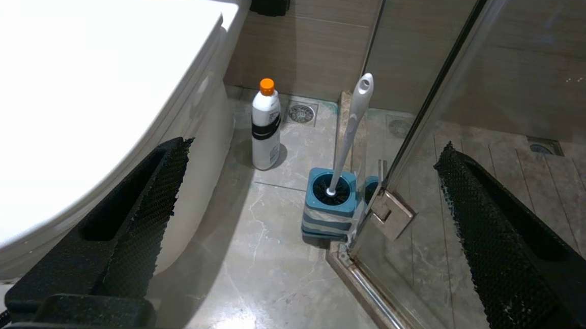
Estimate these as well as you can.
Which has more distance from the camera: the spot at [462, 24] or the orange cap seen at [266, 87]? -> orange cap seen at [266, 87]
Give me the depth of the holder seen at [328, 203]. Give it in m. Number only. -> 0.654
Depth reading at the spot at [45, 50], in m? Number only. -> 0.445
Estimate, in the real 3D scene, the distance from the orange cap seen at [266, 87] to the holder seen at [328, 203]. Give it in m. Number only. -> 0.280
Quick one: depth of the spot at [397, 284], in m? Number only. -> 0.576
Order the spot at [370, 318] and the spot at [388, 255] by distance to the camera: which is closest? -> spot at [388, 255]
